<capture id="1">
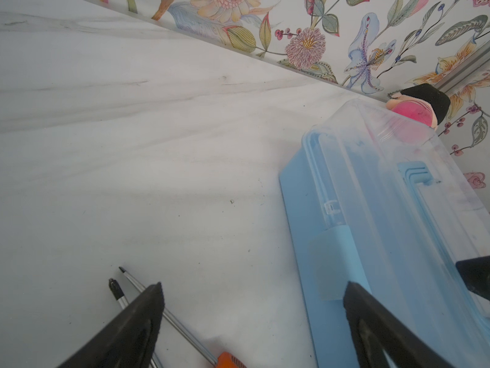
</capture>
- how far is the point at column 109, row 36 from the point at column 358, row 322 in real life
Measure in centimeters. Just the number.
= 37.8
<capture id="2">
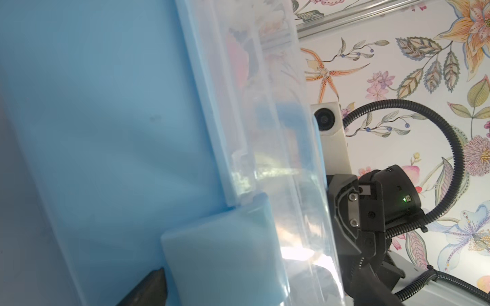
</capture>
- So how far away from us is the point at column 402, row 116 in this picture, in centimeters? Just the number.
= 63.4
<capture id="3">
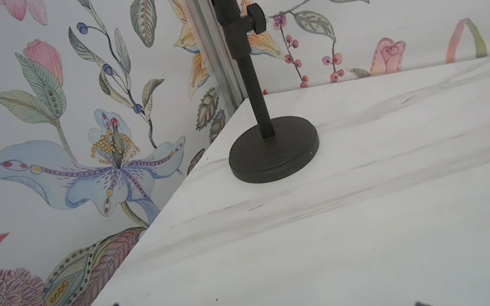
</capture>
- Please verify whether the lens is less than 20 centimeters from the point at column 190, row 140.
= Nope.
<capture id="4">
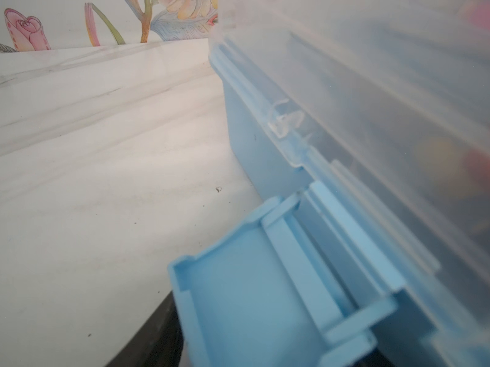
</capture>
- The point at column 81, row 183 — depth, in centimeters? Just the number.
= 15.5
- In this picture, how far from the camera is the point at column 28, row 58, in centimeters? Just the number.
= 28.0
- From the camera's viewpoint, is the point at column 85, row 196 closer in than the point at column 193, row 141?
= Yep.
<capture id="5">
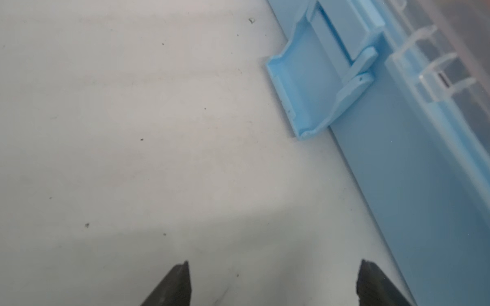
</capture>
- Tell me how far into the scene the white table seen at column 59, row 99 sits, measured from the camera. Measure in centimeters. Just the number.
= 14.1
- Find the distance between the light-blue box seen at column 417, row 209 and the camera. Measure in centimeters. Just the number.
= 10.3
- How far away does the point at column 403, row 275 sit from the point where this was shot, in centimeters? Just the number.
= 12.6
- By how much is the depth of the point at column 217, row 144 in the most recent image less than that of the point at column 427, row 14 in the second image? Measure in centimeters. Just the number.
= 47.9
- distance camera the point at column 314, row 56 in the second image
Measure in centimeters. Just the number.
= 70.4
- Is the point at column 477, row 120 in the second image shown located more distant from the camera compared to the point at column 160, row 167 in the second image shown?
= Yep.
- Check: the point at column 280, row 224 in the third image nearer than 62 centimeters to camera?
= Yep.
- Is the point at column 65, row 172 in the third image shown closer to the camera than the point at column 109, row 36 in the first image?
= Nope.
